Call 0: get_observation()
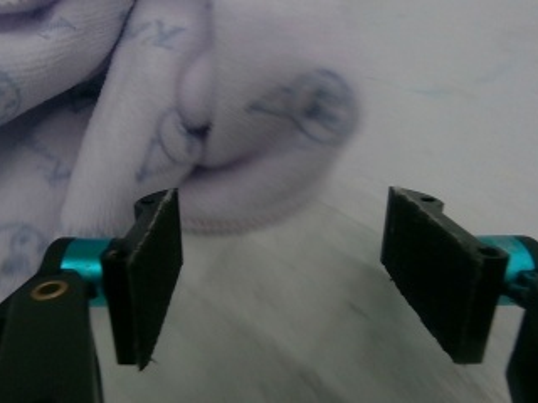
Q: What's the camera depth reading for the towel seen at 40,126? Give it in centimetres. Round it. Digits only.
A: 11
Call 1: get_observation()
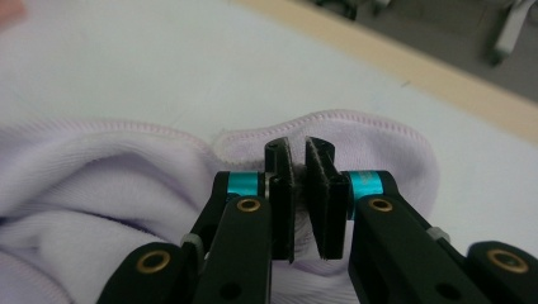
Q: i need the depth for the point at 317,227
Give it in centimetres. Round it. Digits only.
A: 8
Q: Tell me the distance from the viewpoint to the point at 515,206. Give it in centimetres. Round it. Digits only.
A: 18
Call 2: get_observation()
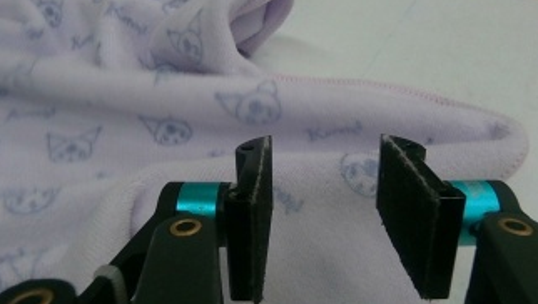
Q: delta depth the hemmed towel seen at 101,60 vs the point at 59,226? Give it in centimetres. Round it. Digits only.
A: 6
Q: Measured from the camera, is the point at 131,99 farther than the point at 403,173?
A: Yes.
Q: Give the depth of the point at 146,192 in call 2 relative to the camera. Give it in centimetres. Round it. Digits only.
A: 15
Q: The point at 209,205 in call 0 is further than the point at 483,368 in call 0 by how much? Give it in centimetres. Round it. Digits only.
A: 3
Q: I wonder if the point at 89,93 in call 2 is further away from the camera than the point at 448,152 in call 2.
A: Yes.
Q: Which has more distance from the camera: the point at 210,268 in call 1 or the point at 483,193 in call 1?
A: point at 483,193 in call 1
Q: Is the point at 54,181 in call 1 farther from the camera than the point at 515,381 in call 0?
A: Yes.
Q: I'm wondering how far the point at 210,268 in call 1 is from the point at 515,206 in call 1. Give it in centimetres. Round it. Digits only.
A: 22
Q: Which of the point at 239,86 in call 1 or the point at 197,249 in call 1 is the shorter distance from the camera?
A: point at 197,249 in call 1
